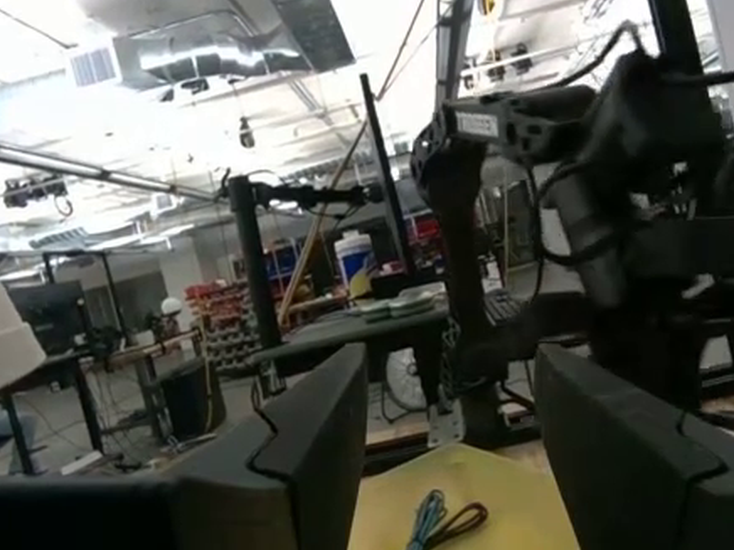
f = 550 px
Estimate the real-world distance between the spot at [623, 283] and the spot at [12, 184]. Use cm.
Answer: Around 543.9 centimeters, point to point.
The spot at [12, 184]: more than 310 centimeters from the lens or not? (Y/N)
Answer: Y
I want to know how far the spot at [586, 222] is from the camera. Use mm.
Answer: The spot at [586, 222] sits about 340 millimeters away.
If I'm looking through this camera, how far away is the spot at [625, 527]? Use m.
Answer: Its depth is about 0.070 meters.
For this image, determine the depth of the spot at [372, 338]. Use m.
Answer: About 1.143 meters.
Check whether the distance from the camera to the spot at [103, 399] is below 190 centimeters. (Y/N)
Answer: N
